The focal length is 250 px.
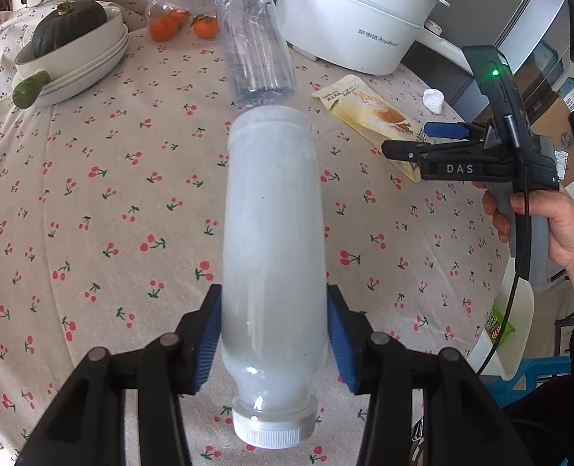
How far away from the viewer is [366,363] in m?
0.070

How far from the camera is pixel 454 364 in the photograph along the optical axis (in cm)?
5.8

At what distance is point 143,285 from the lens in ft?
0.459

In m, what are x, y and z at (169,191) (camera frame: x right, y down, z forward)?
(-0.087, -0.031, 0.170)

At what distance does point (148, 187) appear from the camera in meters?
0.167

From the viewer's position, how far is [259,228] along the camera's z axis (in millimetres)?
99

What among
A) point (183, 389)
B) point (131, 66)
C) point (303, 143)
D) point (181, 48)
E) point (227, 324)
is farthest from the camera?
point (181, 48)

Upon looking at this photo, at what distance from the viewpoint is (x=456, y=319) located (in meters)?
0.191

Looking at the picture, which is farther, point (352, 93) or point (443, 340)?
point (352, 93)

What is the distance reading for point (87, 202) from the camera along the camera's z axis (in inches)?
5.79

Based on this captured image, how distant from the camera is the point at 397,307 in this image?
18.1 cm

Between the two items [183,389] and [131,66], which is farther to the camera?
[131,66]

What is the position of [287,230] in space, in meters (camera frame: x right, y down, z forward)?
(0.000, -0.001, 0.100)

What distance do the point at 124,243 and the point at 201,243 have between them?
0.056 m

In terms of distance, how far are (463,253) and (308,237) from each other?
22.1 cm

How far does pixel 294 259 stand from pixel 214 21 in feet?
1.147

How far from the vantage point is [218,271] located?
15.8 cm

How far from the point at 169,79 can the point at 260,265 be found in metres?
0.250

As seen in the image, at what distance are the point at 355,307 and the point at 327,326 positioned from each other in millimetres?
79

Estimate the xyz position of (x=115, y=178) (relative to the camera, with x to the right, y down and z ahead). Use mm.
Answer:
(-136, -43, 161)

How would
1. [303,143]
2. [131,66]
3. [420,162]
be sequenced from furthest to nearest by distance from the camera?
[131,66] → [420,162] → [303,143]

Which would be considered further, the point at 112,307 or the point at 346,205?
the point at 346,205

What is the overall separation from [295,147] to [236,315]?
0.079 metres
